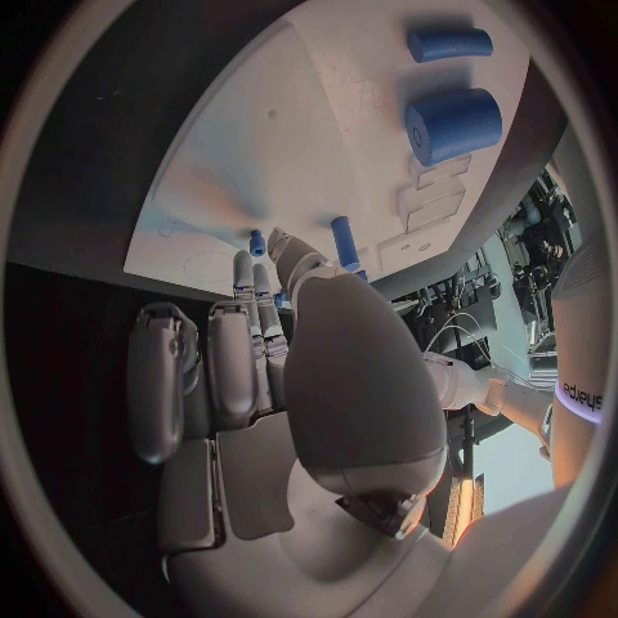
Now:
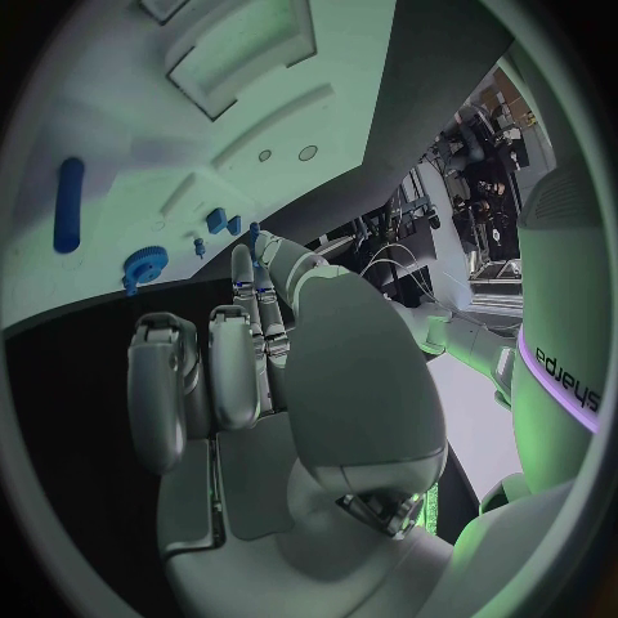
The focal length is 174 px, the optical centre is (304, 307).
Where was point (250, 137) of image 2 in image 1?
[405, 235]
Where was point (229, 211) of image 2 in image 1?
[366, 272]
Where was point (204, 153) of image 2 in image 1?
[380, 238]
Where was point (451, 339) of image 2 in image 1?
[506, 400]
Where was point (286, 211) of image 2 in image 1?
[389, 277]
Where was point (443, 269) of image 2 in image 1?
[502, 342]
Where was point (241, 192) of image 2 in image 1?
[380, 262]
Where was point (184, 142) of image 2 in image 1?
[377, 230]
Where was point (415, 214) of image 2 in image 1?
[477, 283]
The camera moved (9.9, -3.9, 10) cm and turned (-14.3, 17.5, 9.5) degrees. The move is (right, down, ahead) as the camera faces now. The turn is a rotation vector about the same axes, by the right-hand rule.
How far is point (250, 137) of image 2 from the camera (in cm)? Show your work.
Same point in image 1: (405, 235)
Lens distortion: too large to triangulate
Depth ≈ 11.2 cm
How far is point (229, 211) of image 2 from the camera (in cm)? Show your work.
Same point in image 1: (366, 272)
Lens distortion: too large to triangulate
Depth ≈ 19.6 cm
